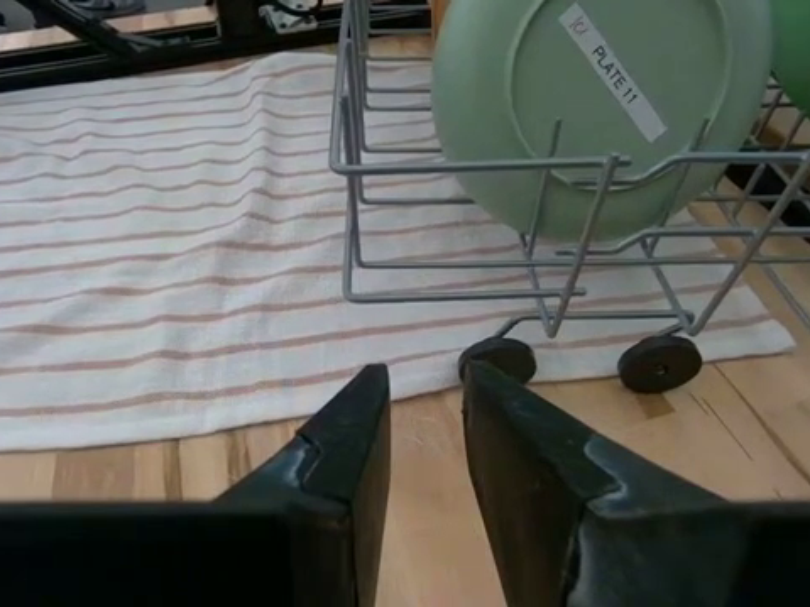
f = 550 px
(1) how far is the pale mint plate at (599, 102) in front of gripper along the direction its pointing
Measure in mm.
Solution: 234
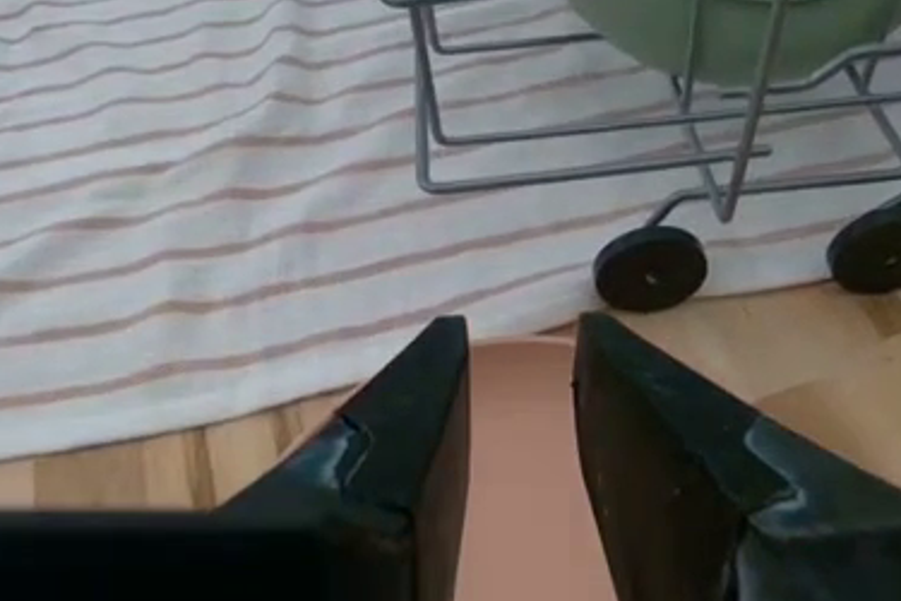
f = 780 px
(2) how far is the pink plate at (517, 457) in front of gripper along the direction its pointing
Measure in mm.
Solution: 151
